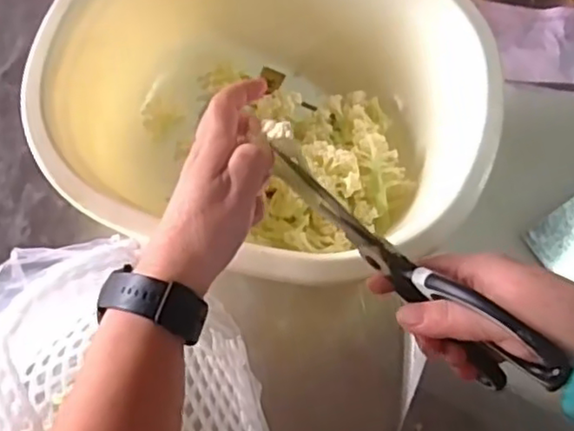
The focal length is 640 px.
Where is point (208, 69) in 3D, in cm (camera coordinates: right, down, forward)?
(-7.7, -14.4, 62.1)

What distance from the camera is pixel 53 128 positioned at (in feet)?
1.557

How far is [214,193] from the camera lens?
1.109 feet

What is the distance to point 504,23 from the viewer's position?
664mm

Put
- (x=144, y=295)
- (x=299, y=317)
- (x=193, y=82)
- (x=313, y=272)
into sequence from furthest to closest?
(x=193, y=82), (x=299, y=317), (x=313, y=272), (x=144, y=295)

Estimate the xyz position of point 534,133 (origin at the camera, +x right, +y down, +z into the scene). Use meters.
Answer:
(0.234, -0.079, 0.614)

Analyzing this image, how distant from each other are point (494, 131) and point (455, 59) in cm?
8.4

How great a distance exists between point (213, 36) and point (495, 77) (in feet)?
0.873

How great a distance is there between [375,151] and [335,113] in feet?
0.220

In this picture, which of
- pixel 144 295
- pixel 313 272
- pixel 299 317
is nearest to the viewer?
pixel 144 295

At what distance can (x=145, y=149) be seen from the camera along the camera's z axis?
0.596 m

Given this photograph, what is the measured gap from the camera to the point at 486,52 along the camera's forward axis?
0.499 metres

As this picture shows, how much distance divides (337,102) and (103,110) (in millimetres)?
212

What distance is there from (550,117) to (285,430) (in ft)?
1.227

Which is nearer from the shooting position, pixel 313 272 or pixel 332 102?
pixel 313 272

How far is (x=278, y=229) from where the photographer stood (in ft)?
1.796

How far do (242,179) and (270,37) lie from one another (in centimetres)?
31.4

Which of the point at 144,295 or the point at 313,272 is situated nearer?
the point at 144,295

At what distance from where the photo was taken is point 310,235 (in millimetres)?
533

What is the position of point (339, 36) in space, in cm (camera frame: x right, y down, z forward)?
(4.9, -17.1, 60.5)

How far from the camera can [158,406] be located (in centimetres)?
32.2

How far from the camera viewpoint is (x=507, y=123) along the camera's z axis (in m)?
0.611
